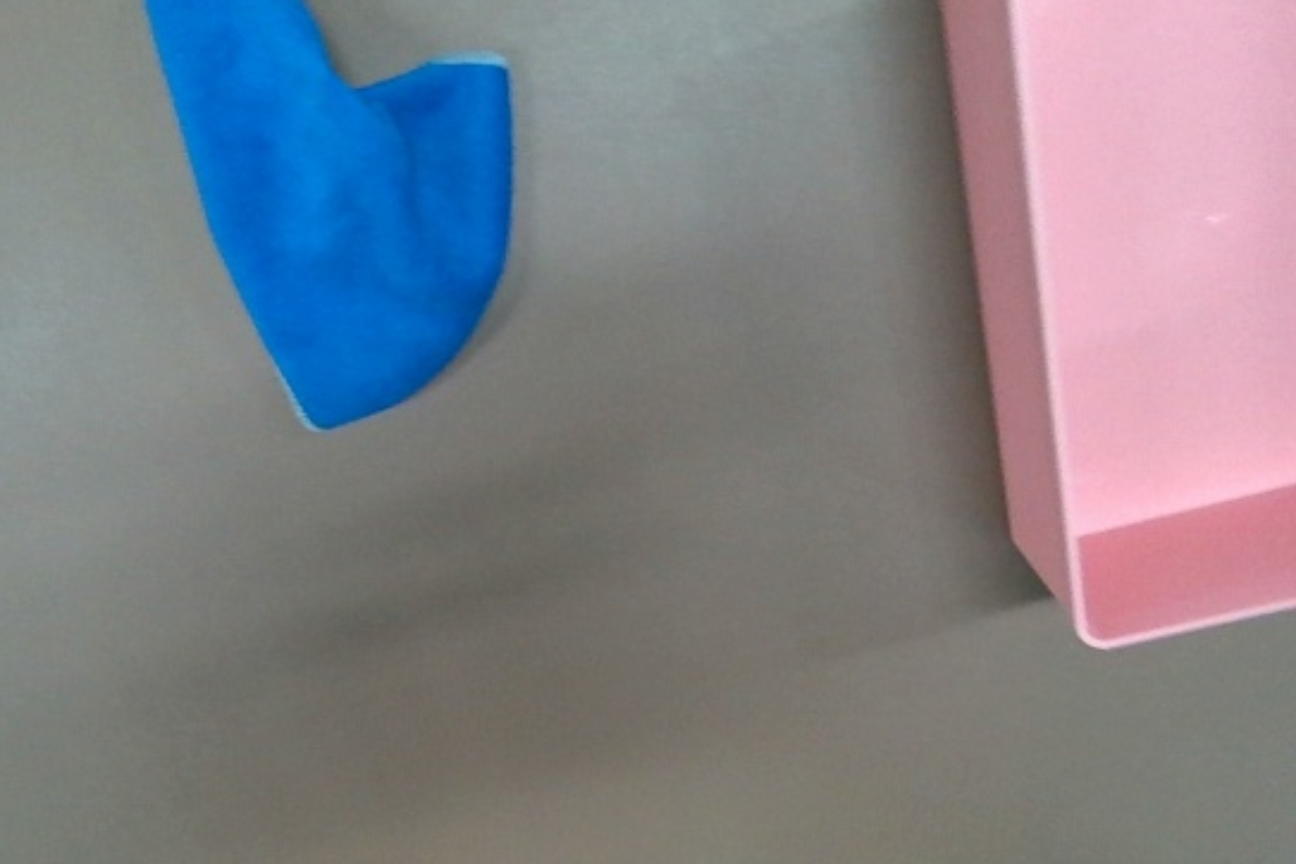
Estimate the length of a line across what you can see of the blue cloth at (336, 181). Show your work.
Real size ≈ 16.0 cm
Opposite edges: (209, 219), (509, 131)
Size in pixels = √((509 - 209)² + (219 - 131)²) = 313 px
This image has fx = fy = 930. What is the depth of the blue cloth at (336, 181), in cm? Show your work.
Distance = focal length × real size / size in pixels = 930 × 16.0 / 313 = 47.5 cm
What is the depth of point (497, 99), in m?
0.448
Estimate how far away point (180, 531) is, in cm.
56.0
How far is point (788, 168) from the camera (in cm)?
45.7
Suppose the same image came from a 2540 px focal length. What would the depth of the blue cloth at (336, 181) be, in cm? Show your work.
Distance = focal length × real size / size in pixels = 2540 × 16.0 / 313 = 129.8 cm
